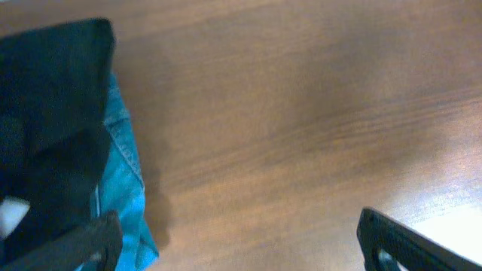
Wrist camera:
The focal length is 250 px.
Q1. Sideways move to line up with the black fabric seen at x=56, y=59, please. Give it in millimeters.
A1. 245 to the left

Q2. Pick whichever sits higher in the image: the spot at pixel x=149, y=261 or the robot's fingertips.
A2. the robot's fingertips

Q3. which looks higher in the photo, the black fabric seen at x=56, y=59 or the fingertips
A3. the black fabric seen at x=56, y=59

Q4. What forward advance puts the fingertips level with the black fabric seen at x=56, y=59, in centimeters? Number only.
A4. 26.0

